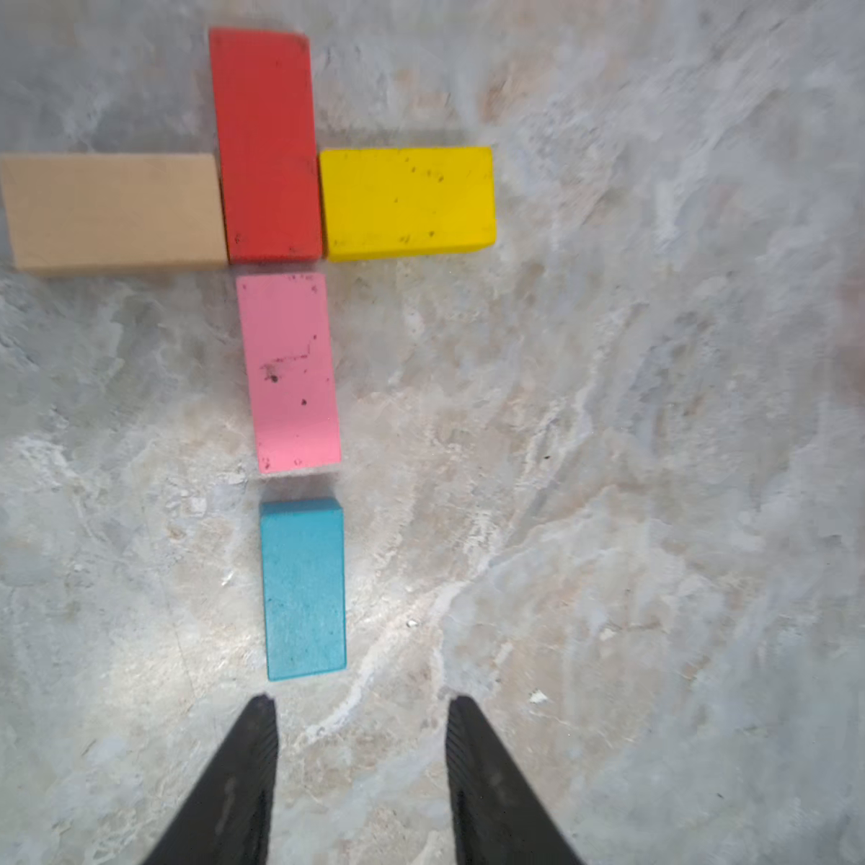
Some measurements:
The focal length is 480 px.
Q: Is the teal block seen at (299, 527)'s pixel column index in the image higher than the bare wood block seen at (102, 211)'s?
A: yes
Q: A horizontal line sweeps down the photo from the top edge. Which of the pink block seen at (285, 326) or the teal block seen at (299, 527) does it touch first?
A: the pink block
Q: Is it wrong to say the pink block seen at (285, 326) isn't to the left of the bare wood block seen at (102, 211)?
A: no
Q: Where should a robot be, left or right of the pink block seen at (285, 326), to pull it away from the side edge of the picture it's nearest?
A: right
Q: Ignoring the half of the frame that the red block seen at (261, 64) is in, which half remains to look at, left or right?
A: right
